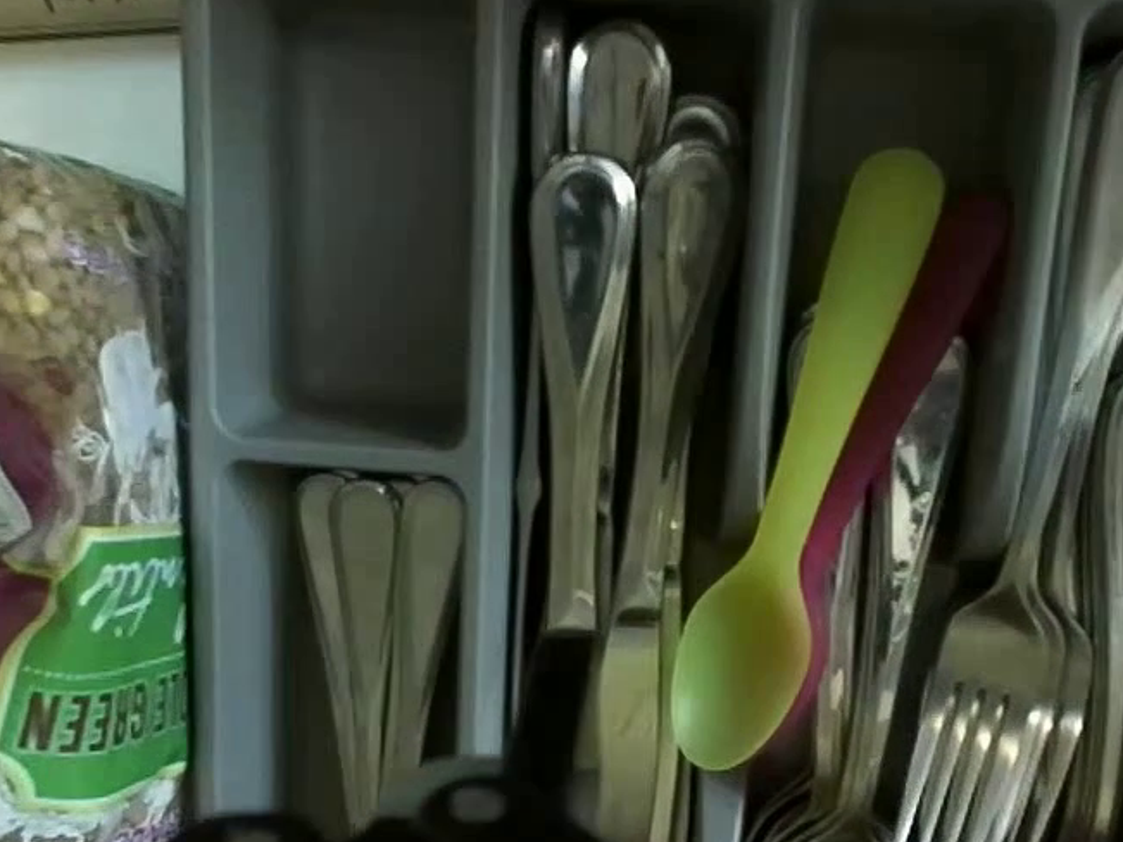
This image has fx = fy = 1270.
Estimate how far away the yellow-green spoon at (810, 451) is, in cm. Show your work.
Real size ≈ 15.9 cm
Endpoints: (706, 766), (911, 151)
Size in pixels = √((911 − 706)² + (766 − 151)²) = 648 px
Distance = focal length × real size / size in pixels = 1270 × 15.9 / 648 = 31.2 cm
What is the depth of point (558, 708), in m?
0.135
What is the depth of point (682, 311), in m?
0.306
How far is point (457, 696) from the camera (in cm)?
31.4
